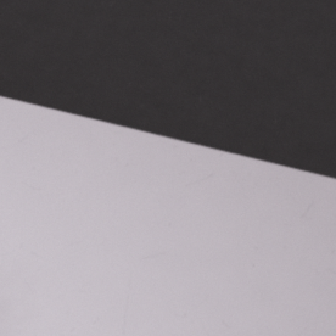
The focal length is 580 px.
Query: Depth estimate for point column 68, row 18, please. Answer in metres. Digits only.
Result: 2.21
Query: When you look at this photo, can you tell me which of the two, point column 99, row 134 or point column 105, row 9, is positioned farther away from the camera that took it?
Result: point column 105, row 9
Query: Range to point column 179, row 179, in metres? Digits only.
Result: 0.40
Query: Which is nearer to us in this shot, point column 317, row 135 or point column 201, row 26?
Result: point column 317, row 135
